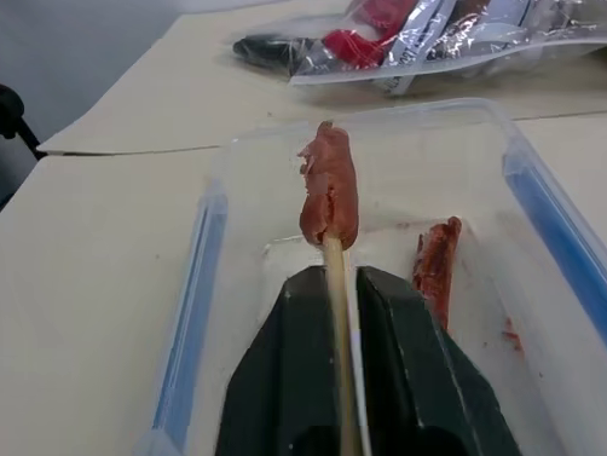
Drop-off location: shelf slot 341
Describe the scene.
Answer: Black gripper fingers hold a thin stick with a reddish-brown, sausage-like lump on its end above a clear container with blue edges. Another reddish-brown piece lies in the container. Behind it, a clear bag of mixed items sits on a pale tabletop.
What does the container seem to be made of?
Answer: It seems to be made of clear plastic.
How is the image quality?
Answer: Slightly soft, with fairly even lighting.
What depth does the camera see the sausage near [328, 190] at? No need to be exact. Say it as you would aloud.
Answer: thirteen centimetres
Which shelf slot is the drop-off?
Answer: Slot 341
